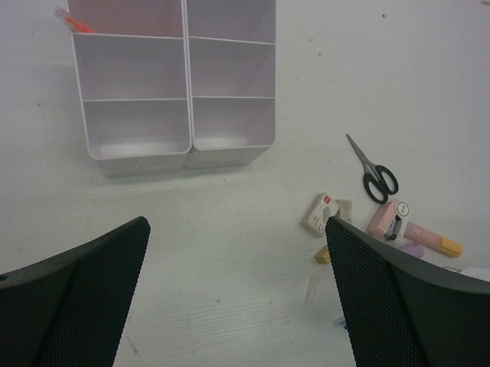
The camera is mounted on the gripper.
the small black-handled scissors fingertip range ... 368mm
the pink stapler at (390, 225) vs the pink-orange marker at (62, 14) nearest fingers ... The pink-orange marker
